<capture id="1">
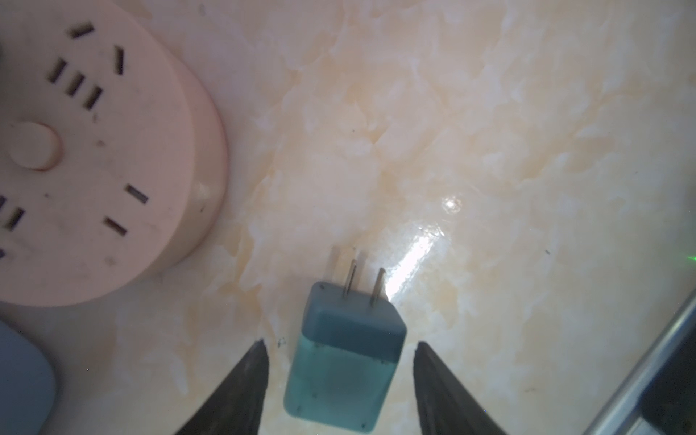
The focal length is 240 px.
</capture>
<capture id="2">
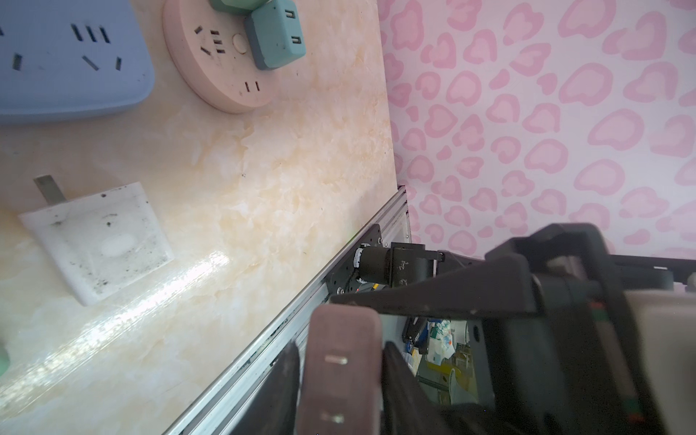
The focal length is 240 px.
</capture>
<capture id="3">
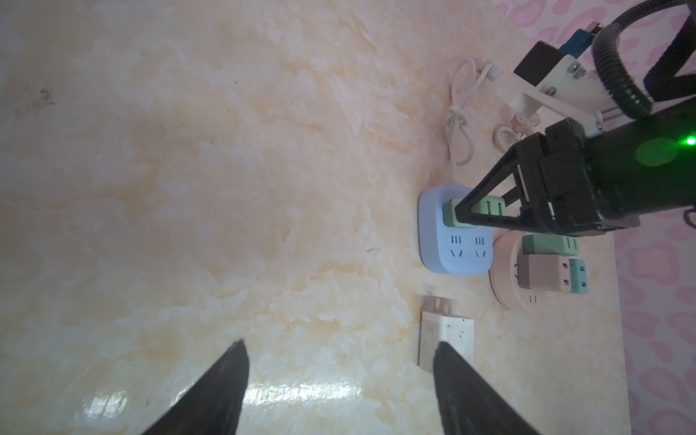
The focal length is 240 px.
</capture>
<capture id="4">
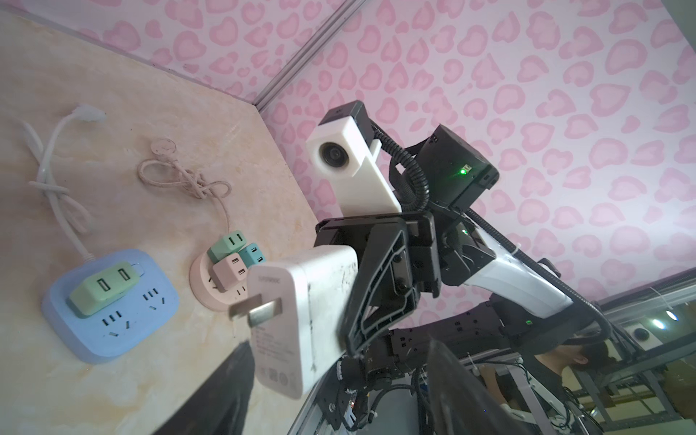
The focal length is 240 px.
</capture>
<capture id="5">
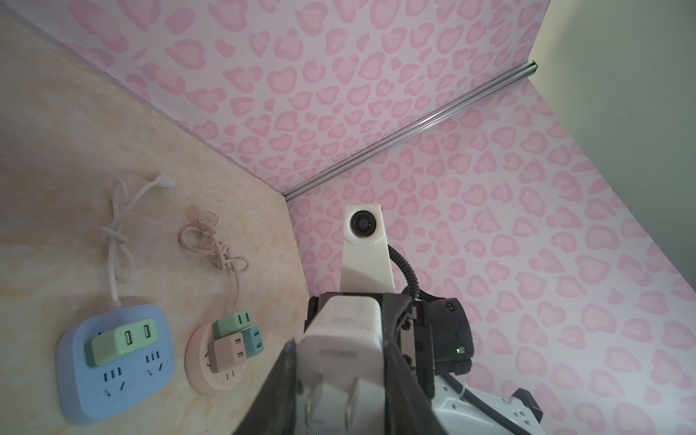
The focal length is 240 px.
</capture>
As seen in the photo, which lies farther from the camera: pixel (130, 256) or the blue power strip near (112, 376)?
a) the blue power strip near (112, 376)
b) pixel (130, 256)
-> b)
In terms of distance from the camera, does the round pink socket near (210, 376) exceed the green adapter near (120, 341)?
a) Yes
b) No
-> a)
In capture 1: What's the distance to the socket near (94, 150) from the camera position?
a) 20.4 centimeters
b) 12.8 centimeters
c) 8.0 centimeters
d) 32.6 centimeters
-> c)
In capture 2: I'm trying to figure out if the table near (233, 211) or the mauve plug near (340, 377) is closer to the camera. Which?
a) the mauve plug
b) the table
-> a)
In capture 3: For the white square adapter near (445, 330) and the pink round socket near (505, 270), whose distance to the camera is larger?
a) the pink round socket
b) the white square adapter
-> a)
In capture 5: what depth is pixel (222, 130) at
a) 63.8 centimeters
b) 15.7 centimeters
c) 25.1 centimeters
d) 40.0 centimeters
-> a)
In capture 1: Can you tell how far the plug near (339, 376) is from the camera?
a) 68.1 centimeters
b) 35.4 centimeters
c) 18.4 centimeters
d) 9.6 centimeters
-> d)
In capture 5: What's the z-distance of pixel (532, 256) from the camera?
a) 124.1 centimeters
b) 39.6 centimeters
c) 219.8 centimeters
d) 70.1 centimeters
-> d)
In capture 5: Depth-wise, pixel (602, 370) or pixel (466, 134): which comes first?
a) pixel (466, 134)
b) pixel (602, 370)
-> b)
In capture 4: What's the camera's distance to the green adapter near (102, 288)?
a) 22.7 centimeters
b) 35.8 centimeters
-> a)
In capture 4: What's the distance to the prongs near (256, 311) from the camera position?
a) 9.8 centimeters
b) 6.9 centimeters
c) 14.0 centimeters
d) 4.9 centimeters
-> a)
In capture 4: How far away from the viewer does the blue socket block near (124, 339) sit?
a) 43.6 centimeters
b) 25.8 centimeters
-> b)
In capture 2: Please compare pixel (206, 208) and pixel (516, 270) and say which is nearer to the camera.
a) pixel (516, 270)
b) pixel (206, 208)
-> a)
